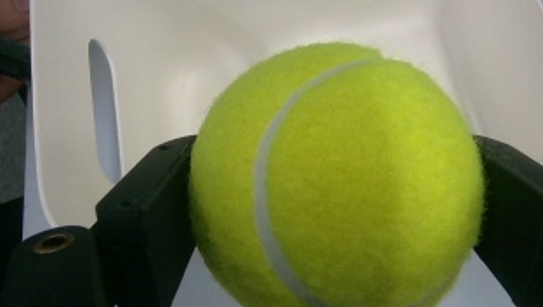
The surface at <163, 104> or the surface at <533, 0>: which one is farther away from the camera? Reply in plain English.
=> The surface at <163, 104> is the farther one.
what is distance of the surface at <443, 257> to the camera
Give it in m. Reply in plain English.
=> It's roughly 0.070 m from the lens.
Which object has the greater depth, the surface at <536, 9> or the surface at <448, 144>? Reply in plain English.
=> That would be the surface at <536, 9>.
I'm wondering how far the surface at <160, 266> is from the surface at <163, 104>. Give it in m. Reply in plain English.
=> I'd say 0.219 m.
